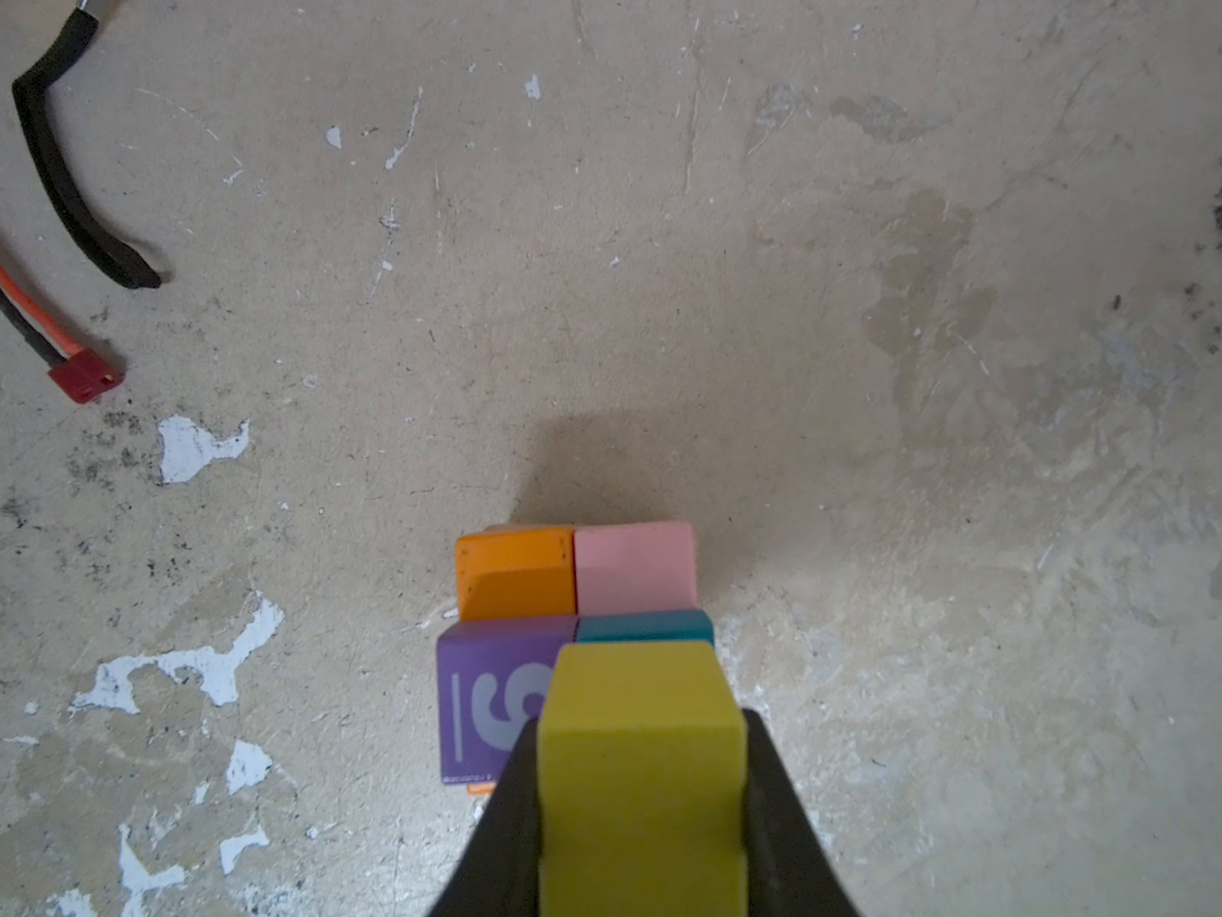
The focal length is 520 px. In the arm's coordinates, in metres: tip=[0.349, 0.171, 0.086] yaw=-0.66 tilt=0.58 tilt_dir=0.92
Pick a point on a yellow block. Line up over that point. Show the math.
Yellow block: at (640, 785)
Going straight down, the gripper lands at: (623, 751)
Gap right in the image ≈ 0.002 m
Gap up in the image ≈ 0.007 m (measured parallel to the ground, though from here the point appears below the landing spot)
Image right, in the arm's axes = (cos(yaw), sin(yaw)) = (cos(-0.66), sin(-0.66)) = (0.790, -0.613)
Image up, in the arm's axes = (-sin(yaw), cos(yaw)) = (0.613, 0.790)
Move = gap right × image right + gap up × image up = 0.002 × (0.790, -0.613) + 0.007 × (0.613, 0.790) = (0.006, 0.004) m
Target = tip + move = (0.349, 0.171) + (0.006, 0.004) = (0.355, 0.175) m
Length of the move = √(0.006² + 0.004²) = 0.007 m
Lined up before moving (within 0.02 m)? 0.007 < 0.02, so yes
